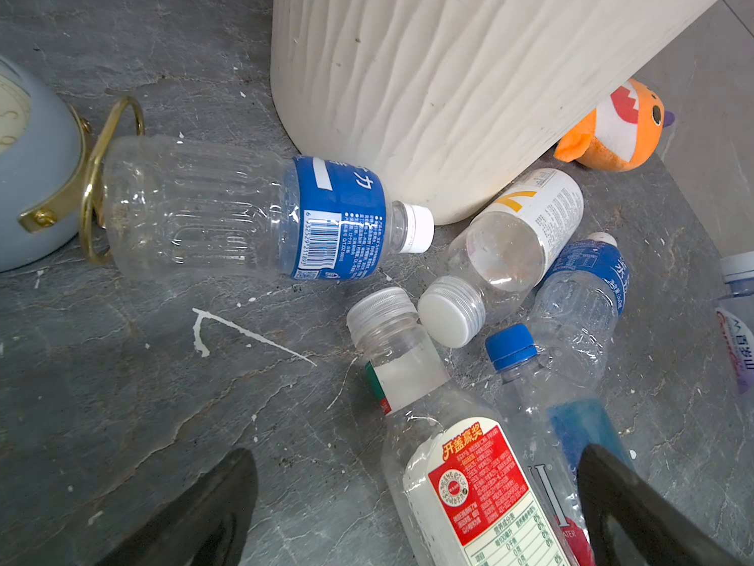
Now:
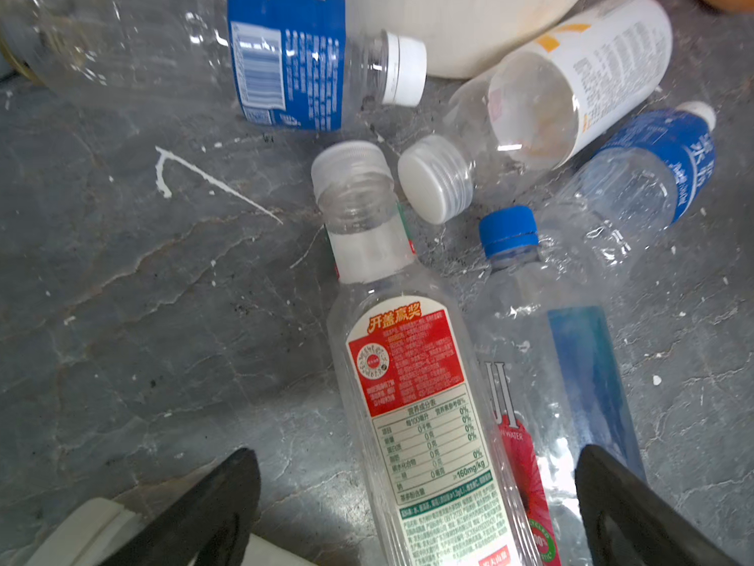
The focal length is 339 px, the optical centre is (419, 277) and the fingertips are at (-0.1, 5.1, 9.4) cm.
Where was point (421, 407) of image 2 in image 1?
[504, 523]
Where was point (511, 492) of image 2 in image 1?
out of view
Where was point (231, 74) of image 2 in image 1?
[295, 246]
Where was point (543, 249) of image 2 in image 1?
[539, 357]
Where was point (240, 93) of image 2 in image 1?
[299, 259]
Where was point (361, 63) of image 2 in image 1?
[391, 228]
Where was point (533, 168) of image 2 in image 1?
[521, 294]
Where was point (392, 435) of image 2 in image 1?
[486, 560]
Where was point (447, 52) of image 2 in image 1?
[437, 210]
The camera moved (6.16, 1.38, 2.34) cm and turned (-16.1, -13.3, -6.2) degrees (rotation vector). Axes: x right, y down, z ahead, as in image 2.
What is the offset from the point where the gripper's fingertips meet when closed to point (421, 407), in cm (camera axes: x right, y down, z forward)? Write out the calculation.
In image 1: (504, 523)
Lens distortion: small
Corrected for the turn = (504, 523) rotated by (16.1, 13.3, 6.2) degrees = (553, 422)
Parallax in x = 553 - 421 = 132 px
Pixels from centre = 553 - 419 = 134 px
Depth = (focal length * move right - pixels from centre * move ahead) / parallax = (339 * 6.16 - 134 * 2.34) / 132 = (2088.24 - 313.56) / 132 = 1774.68 / 132 = 13.4 cm
Right of the camera ≈ 0.1 cm
Down from the camera ≈ 4.8 cm
From the fingertips = (right, down, depth) - fingertips = (0.1, 4.8, 13.4) - (-0.1, 5.1, 9.4) = (0.2, -0.3, 4.0) cm
Between the fingers? no
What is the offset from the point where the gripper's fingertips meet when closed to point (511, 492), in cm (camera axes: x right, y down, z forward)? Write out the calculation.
In image 1: out of view, so can't triangulate
Depth ≈ 13.6 cm
Right of the camera ≈ 3.7 cm
Down from the camera ≈ 8.1 cm
From the fingertips = (right, down, depth) - fingertips = (3.7, 8.1, 13.6) - (-0.1, 5.1, 9.4) = (3.8, 3.0, 4.2) cm
Between the fingers? no
